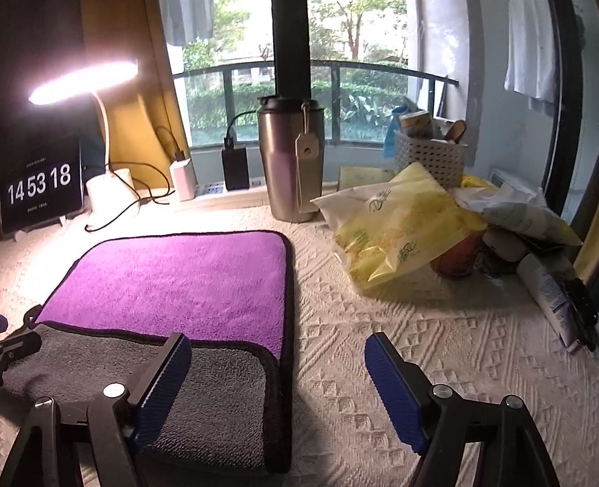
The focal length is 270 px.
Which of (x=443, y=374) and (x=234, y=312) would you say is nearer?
(x=443, y=374)

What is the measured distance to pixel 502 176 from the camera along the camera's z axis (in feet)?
5.514

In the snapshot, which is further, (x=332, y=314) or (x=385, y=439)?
(x=332, y=314)

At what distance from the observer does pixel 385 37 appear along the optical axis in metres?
1.799

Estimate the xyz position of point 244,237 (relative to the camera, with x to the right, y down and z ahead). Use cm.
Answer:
(-6.8, -0.8, 33.9)

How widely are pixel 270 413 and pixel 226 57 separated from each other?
2104mm

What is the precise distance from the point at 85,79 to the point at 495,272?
549 mm

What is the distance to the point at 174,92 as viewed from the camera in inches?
15.42

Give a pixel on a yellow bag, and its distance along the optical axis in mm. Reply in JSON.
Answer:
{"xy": [396, 233], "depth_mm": 222}

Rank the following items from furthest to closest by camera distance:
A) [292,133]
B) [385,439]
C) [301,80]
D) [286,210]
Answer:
[301,80] > [286,210] > [292,133] > [385,439]

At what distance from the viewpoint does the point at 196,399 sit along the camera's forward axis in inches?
5.77

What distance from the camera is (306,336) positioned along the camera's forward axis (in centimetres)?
21.1

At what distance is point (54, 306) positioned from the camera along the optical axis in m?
0.215

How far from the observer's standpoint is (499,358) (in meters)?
0.170

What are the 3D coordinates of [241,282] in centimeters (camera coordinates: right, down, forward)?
(-5.6, 3.7, 26.3)

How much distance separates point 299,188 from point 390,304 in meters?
0.180

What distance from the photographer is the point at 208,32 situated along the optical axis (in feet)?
4.651

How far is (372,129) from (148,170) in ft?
6.727

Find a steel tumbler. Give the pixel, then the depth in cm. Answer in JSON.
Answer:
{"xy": [290, 160], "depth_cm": 32.7}
